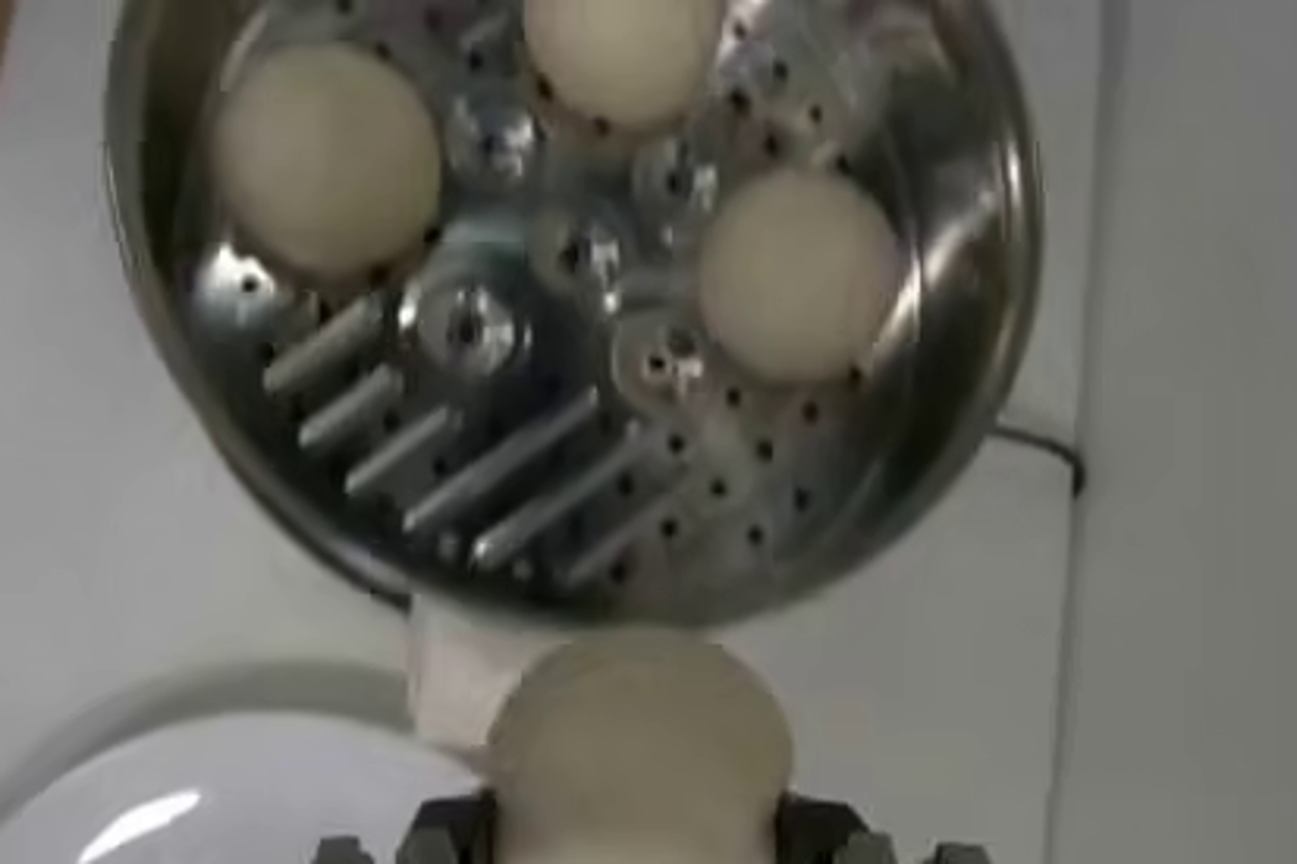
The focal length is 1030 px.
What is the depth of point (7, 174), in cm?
49.9
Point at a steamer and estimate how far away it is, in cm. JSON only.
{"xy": [949, 400], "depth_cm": 34.8}
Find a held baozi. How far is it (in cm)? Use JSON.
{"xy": [629, 768], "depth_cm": 21.6}
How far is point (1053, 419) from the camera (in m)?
0.58
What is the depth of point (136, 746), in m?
0.45
